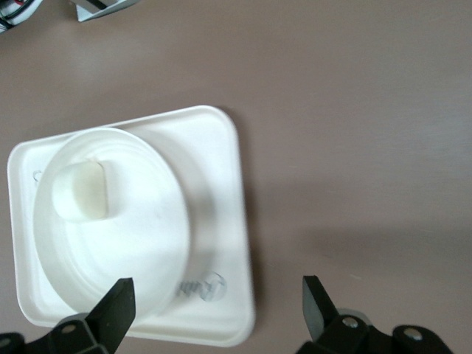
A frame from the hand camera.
[request] If a vertical line through the gripper splits the frame and I delete the piece lacking the bun at pixel [82, 190], is it the right or left piece that gets deleted?
[1] left
[2] right
[reply] [2]
[request] Nudging the plate at pixel [147, 243] so it sits nearer the image's vertical centre line means moving it which way, right or left?
[1] left
[2] right
[reply] [2]
